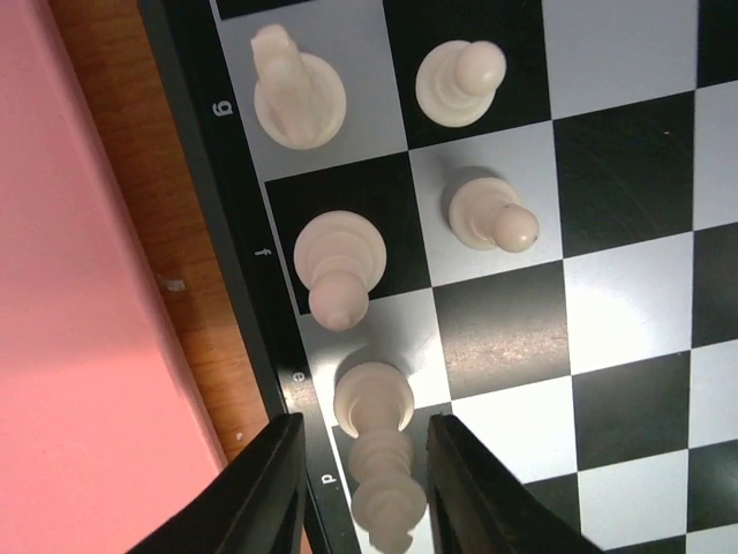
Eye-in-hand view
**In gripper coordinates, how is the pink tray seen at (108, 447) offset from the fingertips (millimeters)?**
Left by 75 millimeters, down by 28 millimeters, forward by 25 millimeters.

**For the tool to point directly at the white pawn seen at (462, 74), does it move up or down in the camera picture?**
Up.

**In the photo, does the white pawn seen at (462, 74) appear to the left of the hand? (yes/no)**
No.

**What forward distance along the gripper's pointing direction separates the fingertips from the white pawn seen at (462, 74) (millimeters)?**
Around 7 millimeters.

